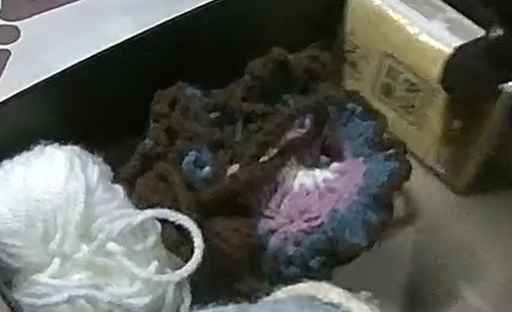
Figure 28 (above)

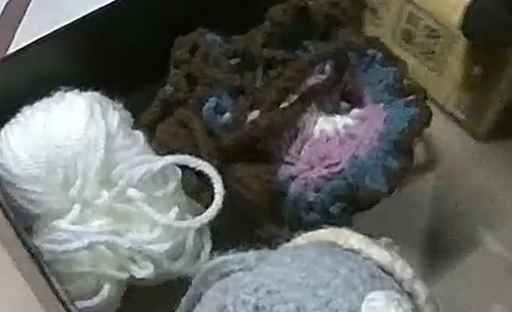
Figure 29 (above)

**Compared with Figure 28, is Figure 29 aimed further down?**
yes

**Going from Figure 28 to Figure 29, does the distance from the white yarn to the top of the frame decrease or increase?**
decrease

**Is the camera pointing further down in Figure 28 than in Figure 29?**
no

